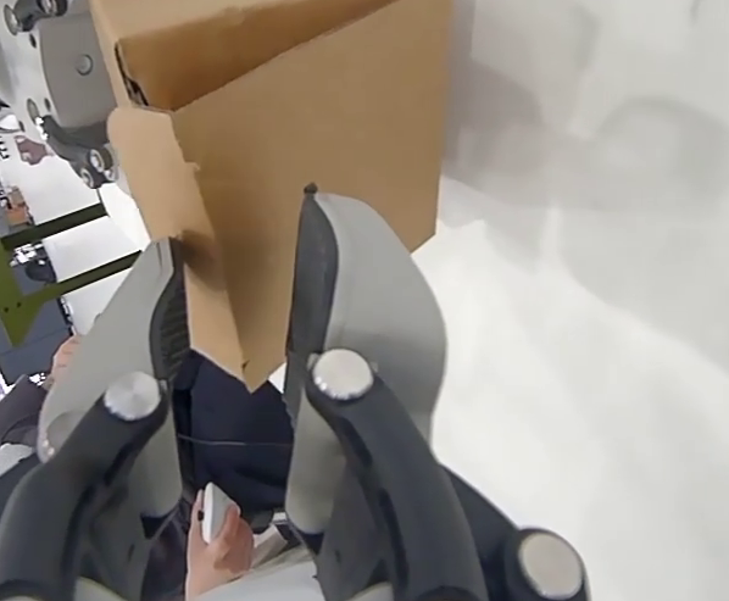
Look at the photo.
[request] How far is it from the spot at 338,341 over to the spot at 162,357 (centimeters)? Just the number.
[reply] 3.1
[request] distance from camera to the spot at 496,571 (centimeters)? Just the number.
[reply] 7.6
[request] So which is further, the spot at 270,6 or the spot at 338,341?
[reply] spot at 270,6
